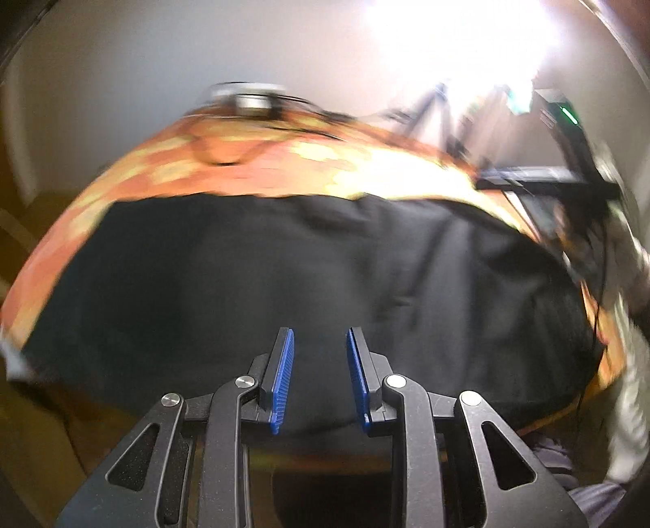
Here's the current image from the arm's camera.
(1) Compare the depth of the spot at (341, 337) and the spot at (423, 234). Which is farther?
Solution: spot at (423, 234)
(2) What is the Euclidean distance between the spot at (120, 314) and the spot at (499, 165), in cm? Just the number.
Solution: 85
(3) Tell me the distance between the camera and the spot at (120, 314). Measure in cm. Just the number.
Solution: 13
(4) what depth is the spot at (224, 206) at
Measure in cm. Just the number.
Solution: 22
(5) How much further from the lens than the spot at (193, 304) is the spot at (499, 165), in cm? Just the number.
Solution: 40
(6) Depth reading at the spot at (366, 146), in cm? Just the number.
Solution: 41
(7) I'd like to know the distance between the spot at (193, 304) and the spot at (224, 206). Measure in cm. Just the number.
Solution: 11
